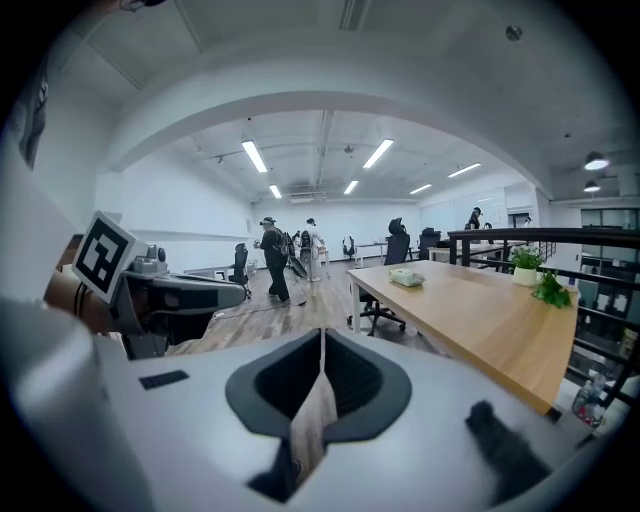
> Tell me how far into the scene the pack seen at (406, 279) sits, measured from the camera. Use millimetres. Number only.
685
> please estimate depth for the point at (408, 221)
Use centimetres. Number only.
607.1
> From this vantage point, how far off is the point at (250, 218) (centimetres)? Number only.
595.4
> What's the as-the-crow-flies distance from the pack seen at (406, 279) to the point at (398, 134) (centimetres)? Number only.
434.0
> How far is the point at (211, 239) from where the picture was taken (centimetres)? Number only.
349.2
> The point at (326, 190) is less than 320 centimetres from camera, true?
No.
